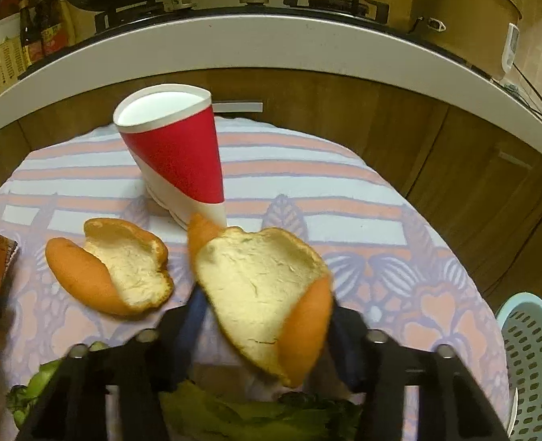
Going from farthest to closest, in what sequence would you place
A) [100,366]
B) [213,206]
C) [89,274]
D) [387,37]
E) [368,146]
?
1. [368,146]
2. [387,37]
3. [213,206]
4. [89,274]
5. [100,366]

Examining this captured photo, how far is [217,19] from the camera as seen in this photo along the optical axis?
0.153 metres

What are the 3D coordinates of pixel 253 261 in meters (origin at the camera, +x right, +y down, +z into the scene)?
(-0.008, 0.018, 0.108)

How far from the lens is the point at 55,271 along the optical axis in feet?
0.305

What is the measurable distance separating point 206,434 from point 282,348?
47 millimetres

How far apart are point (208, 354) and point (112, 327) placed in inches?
2.24

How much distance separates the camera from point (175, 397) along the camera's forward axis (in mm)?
75

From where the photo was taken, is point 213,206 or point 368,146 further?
point 368,146

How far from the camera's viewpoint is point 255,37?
0.555 feet

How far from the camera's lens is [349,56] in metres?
0.181

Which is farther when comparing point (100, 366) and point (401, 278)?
point (401, 278)

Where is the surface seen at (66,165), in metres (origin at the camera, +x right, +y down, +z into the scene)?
(-0.203, -0.057, 0.179)

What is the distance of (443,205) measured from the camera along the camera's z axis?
0.357 metres

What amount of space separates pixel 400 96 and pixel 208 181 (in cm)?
23.3

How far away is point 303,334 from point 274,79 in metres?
0.221

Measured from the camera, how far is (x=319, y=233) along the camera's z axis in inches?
5.75

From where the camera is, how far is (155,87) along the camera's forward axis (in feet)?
0.375

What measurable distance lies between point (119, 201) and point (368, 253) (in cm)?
17.5

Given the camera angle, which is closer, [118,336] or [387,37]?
[118,336]

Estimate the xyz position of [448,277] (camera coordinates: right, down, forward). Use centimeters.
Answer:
(12.4, 3.8, 13.5)

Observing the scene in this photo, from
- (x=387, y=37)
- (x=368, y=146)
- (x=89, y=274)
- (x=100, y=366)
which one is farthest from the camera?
(x=368, y=146)

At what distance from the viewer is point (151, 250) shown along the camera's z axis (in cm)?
11.1

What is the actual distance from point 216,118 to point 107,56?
137 mm
